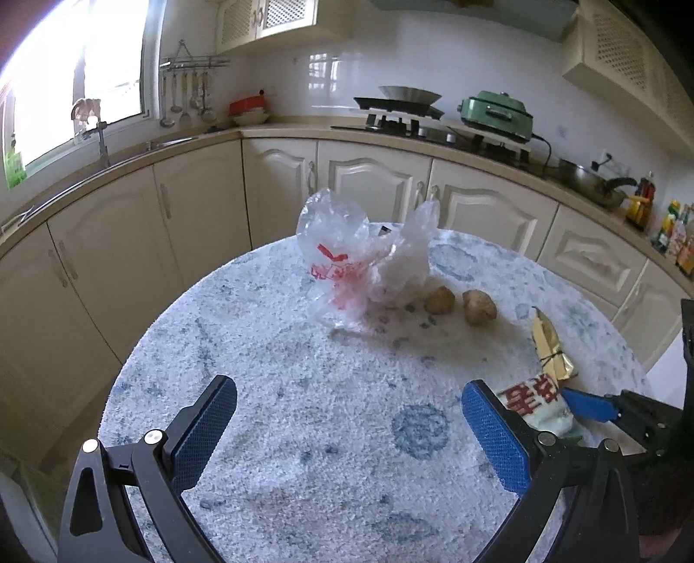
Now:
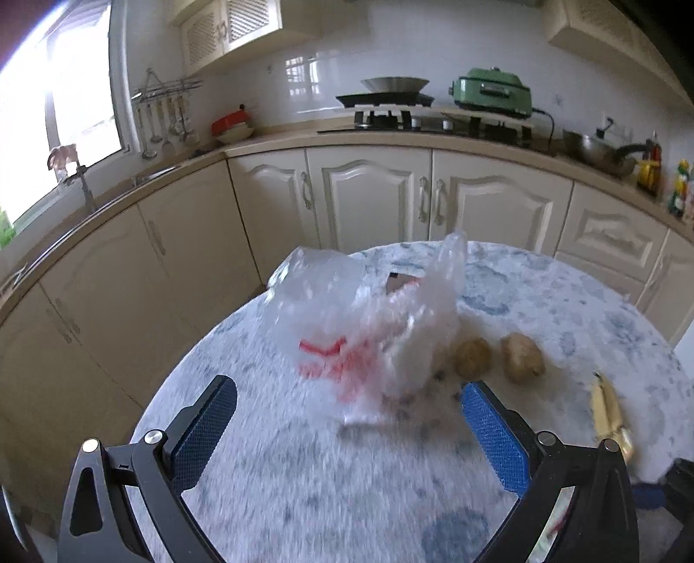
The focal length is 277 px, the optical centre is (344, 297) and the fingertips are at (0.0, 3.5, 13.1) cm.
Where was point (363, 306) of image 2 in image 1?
[361, 238]
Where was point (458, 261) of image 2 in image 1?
[432, 220]
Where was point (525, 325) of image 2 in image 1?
[486, 291]
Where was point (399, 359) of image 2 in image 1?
[383, 270]
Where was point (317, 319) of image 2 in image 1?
[330, 237]
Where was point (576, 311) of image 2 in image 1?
[534, 293]
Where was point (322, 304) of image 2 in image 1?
[335, 228]
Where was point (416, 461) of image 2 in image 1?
[389, 362]
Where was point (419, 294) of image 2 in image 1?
[401, 233]
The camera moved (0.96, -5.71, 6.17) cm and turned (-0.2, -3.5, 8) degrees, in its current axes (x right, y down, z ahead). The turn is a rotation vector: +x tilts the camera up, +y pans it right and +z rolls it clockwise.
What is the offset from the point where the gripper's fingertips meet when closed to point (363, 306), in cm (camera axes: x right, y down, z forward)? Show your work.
In image 1: (361, 238)
Lens distortion: small
With the camera's turn undone = (361, 238) rotated by (0.2, 3.5, -8) degrees = (370, 234)
Disparity in y = 234 - 306 = -72 px
Pixels from centre = 234 - 297 = -63 px
Depth = (focal length · move down - pixels from centre · move ahead) / disparity = (277 · (-5.71) - (-63) · 6.17) / (-72) = (-1581.67 - (-388.71)) / (-72) = -1192.96 / (-72) = 16.6 cm
Right of the camera = (x - centre x) · depth / focal length = (363 - 344) · 16.6 / 277 = 1.1 cm
Down from the camera = (y - centre y) · depth / focal length = (306 - 297) · 16.6 / 277 = 0.5 cm
Offset = (right, down, depth) - fingertips = (1.1, 0.5, 16.6) - (0.0, 3.5, 13.1) = (1.1, -3.0, 3.5) cm
Between the fingers? no
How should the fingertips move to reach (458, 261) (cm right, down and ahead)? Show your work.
In image 1: (432, 220)
Lens distortion: too large to triangulate
Depth by eye ≈ 16.8 cm
Right of the camera ≈ 7.4 cm
Down from the camera ≈ -2.3 cm
Offset = (right, down, depth) - fingertips = (7.4, -2.3, 16.8) - (0.0, 3.5, 13.1) = (7.4, -5.8, 3.7) cm
Between the fingers? no
